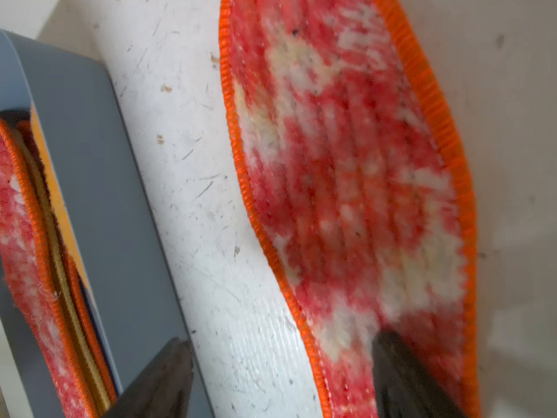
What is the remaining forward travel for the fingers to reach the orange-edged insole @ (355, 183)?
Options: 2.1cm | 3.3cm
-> 2.1cm
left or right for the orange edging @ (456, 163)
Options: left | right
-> right
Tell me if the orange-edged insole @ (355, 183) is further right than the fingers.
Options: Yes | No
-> Yes
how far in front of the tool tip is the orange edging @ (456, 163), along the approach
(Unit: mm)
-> 10mm.
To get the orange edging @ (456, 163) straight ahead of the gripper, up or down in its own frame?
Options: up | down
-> up
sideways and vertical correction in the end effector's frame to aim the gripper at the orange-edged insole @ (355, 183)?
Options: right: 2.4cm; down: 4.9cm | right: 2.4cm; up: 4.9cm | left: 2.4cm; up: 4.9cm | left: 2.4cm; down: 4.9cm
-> right: 2.4cm; up: 4.9cm
